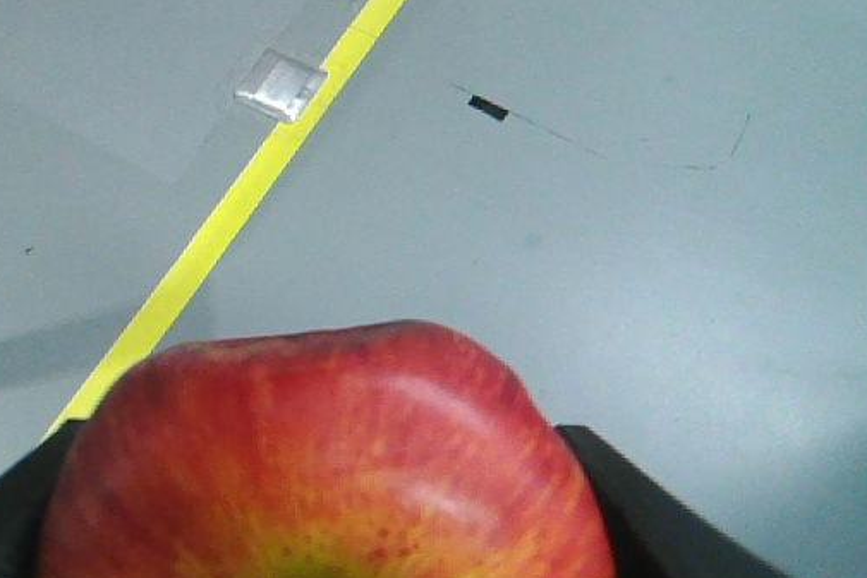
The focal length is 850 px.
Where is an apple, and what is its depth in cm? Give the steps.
Pixel: (323, 520)
Edge pixels: (45, 515), (600, 515)
Apparent size = 600 − 45 = 555 px
Physical size ≈ 5.8 cm
Distance from the camera = focal length × physical size ÷ apparent size = 850 × 5.8 ÷ 555 = 8.9 cm
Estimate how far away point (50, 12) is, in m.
1.49
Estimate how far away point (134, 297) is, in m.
1.24
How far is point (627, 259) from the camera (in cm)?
118.9
